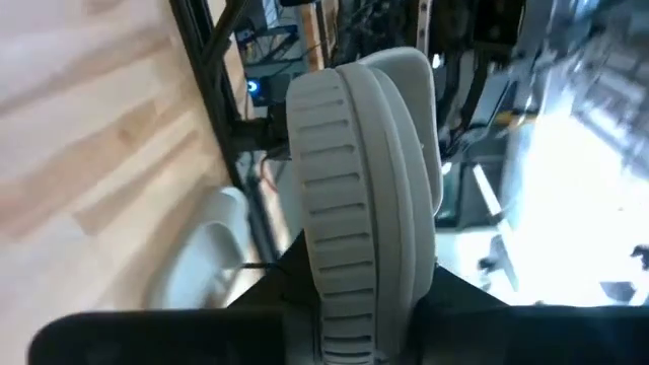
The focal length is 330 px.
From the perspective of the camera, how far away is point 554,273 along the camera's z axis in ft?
10.500

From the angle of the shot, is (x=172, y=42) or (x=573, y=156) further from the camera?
(x=573, y=156)

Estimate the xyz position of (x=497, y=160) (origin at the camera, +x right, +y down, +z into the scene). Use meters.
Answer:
(2.263, -0.247, 4.267)

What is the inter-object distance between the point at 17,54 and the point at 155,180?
18.3 centimetres

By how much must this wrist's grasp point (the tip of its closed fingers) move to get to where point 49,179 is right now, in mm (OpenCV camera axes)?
(-244, -18, 171)

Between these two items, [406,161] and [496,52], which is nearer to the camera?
[406,161]

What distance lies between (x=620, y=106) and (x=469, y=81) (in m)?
3.194

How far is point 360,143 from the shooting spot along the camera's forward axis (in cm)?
7.0

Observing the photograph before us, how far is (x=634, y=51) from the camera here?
7.897 ft

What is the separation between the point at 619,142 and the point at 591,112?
40.8cm

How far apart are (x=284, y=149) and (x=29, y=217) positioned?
1.141ft

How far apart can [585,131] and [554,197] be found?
28.74 inches

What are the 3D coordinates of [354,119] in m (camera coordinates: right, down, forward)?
(0.007, -0.013, 0.072)

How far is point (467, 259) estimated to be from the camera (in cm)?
450.4

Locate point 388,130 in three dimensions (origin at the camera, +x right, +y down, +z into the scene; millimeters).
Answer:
(14, -10, 70)

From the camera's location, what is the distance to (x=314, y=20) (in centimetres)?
134.9

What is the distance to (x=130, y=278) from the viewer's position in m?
0.362

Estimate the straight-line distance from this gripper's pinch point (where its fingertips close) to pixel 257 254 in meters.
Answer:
0.621

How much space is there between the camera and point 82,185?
0.311 m

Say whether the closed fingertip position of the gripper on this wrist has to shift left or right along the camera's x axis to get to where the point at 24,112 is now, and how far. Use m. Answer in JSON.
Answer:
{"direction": "left", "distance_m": 0.250}

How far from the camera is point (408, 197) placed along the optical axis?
6.7 centimetres

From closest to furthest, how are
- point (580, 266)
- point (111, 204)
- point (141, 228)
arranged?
point (111, 204) < point (141, 228) < point (580, 266)

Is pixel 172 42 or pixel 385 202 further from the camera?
pixel 172 42

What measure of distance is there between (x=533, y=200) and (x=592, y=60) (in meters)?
1.528

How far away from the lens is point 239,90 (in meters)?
0.651

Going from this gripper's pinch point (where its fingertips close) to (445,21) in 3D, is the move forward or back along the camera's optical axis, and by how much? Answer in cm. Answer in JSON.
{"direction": "forward", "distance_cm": 16.1}

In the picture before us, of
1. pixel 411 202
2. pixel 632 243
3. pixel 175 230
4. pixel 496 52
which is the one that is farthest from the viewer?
pixel 632 243
